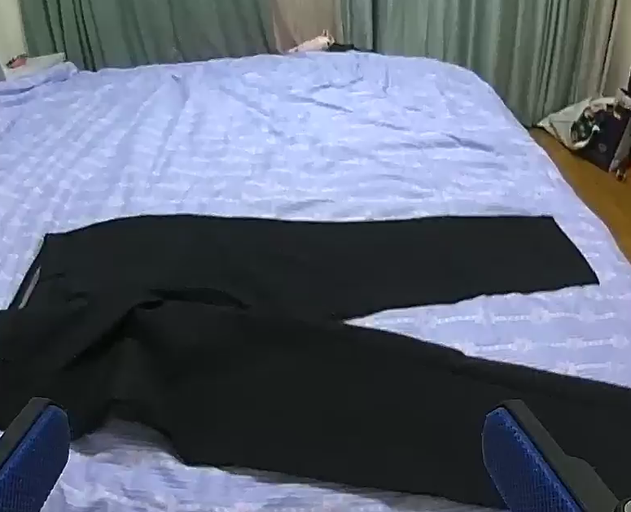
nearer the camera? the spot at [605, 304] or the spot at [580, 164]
spot at [605, 304]
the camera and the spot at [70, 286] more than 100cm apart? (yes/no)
no
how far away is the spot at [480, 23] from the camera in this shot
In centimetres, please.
227.7
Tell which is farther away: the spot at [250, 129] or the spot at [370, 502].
spot at [250, 129]
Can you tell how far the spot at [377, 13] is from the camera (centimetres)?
227.6
